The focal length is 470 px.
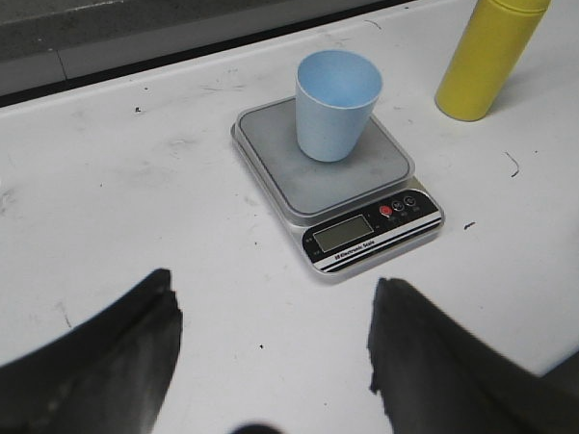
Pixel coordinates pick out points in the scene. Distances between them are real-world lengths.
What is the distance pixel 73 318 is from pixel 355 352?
9.04 inches

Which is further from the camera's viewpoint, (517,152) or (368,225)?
(517,152)

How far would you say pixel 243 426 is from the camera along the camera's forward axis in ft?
1.159

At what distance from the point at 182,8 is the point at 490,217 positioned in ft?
1.307

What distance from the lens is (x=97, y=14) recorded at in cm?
47.5

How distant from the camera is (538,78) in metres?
0.622

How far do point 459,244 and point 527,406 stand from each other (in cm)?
41.4

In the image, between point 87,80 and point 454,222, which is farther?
point 87,80

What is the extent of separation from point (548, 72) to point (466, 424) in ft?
2.222

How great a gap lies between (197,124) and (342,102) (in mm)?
169

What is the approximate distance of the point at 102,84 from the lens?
54.3 centimetres

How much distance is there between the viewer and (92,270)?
41.2 cm

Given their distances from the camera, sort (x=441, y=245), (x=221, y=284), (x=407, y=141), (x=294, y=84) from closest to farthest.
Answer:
1. (x=221, y=284)
2. (x=441, y=245)
3. (x=407, y=141)
4. (x=294, y=84)

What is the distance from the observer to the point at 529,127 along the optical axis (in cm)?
56.7

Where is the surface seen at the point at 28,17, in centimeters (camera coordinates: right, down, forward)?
(-25.0, -19.1, 44.7)

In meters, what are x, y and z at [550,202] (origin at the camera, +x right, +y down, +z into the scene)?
(0.274, -0.015, 0.502)

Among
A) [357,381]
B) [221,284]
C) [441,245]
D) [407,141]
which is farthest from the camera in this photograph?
[407,141]

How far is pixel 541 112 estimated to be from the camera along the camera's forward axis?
58.5 centimetres

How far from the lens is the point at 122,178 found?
470 mm

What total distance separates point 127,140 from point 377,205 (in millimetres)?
269

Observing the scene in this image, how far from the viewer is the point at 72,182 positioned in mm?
463

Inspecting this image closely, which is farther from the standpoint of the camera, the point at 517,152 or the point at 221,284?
the point at 517,152

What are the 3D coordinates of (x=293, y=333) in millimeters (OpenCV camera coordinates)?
(3, 96, 396)
